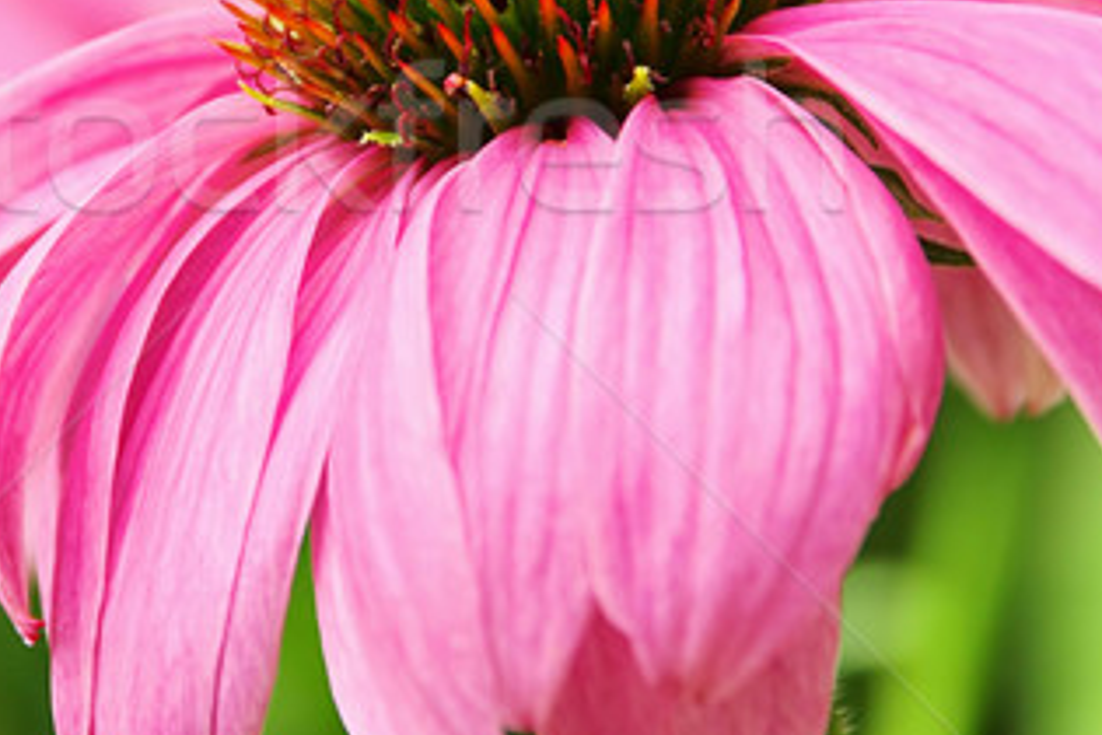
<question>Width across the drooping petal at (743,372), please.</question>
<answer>approximately 1.6 cm</answer>
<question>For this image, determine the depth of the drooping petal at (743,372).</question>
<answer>approximately 15.3 cm</answer>
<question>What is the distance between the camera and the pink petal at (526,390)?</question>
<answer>approximately 15.6 cm</answer>
